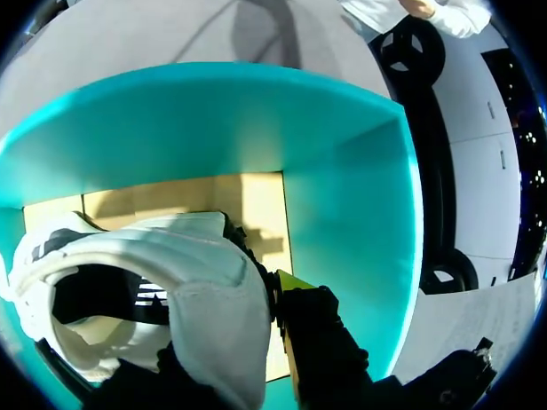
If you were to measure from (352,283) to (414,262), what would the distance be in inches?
1.98

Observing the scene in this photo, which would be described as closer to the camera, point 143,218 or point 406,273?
point 406,273

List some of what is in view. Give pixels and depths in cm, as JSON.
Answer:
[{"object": "brown cardboard floor", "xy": [249, 204], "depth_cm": 17.5}, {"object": "teal box wall", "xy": [348, 220], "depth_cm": 10.6}]

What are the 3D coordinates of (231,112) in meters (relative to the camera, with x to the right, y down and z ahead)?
(-0.014, -0.031, 0.056)

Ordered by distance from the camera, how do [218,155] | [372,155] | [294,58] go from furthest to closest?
1. [294,58]
2. [218,155]
3. [372,155]

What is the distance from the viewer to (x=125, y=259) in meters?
0.065

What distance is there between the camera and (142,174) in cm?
10.8

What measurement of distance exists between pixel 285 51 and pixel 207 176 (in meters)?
0.210

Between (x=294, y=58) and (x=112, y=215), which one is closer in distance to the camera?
(x=112, y=215)

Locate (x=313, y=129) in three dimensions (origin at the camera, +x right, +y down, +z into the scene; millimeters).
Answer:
(18, -34, 78)

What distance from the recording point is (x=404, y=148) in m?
0.064

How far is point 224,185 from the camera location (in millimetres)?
167

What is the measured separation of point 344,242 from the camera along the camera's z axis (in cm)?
11.2

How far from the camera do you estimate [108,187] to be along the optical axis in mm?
119

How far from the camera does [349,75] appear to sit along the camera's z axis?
242 millimetres

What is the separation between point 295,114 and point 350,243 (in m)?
0.081

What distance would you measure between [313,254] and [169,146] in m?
0.129

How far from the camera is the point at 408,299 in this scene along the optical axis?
2.56 inches
